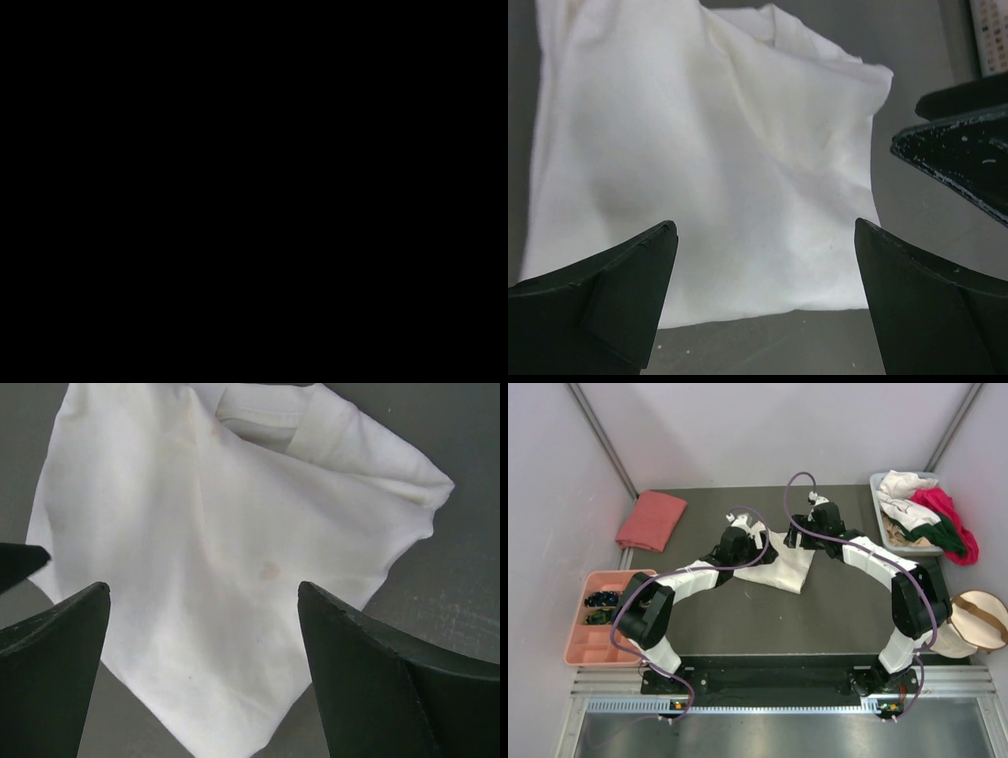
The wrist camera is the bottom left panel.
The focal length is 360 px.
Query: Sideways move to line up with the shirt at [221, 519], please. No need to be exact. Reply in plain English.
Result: The side-to-side move that centers the gripper on the shirt at [221, 519] is 1 cm right.
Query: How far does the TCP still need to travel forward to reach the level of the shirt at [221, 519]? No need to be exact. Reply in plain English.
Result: The gripper's remaining advance to be level with the shirt at [221, 519] is 8 cm.
